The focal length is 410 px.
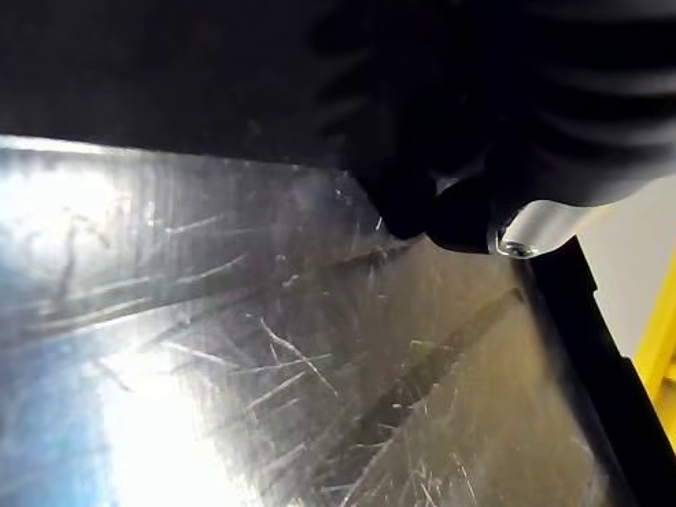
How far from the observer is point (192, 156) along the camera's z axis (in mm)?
73

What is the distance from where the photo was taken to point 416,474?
0.10 metres

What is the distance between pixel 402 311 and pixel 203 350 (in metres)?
0.05

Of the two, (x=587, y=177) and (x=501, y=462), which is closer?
(x=587, y=177)

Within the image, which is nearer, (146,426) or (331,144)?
(146,426)

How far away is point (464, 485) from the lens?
0.11 metres

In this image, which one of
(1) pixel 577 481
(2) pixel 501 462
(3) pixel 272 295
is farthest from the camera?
(1) pixel 577 481

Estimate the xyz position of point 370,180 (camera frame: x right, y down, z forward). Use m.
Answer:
(0.008, -0.017, 0.097)

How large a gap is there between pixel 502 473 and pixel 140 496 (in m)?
0.10

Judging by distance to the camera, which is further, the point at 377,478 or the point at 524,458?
the point at 524,458

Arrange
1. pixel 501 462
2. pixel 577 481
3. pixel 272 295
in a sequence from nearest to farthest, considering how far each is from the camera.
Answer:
pixel 272 295 → pixel 501 462 → pixel 577 481

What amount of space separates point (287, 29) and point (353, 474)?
3.33 inches

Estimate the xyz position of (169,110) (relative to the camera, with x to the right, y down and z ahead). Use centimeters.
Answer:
(-2.7, -2.3, 6.9)

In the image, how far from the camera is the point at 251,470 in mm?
74

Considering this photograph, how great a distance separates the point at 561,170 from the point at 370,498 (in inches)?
3.01

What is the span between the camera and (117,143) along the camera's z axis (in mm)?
65

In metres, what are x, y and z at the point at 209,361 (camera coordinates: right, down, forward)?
(-0.022, 0.018, 0.071)

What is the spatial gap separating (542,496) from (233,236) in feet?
0.43

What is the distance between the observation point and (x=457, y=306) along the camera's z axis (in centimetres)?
12.1

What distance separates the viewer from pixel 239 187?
7.9 centimetres

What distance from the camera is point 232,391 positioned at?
0.240 ft

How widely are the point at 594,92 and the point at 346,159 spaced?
5.0 centimetres

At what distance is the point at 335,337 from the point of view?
0.296ft
